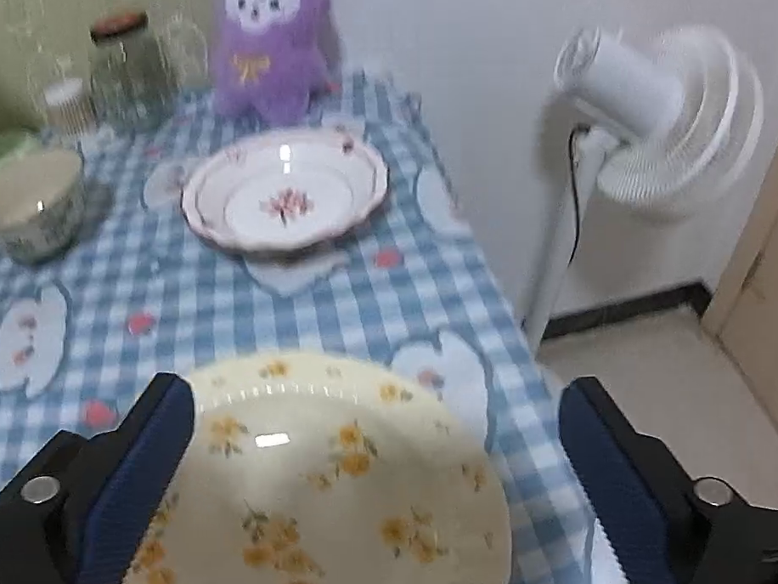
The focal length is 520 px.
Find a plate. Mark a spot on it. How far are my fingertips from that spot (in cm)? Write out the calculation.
Where the fingertips would meet: at (379, 384), depth ~ 12.9 cm
Plate: at (278, 191), depth ~ 46.7 cm
Forward = object depth - fingertip depth = 46.7 - 12.9 = 33.8 cm
Right of the fingertips ~ -8.9 cm
Down from the fingertips ~ -8.0 cm
Straight-line distance = sqrt(forward**2 + right**2 + down**2) = sqrt(33.8**2 + (-8.9)**2 + (-8.0)**2) = 35.9 cm
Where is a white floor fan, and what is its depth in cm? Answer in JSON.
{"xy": [674, 115], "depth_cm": 56.8}
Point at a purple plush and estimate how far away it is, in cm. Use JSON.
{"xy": [268, 65], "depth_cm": 53.9}
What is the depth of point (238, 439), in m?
0.259
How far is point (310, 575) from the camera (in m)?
0.211
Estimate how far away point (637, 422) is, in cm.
102.9
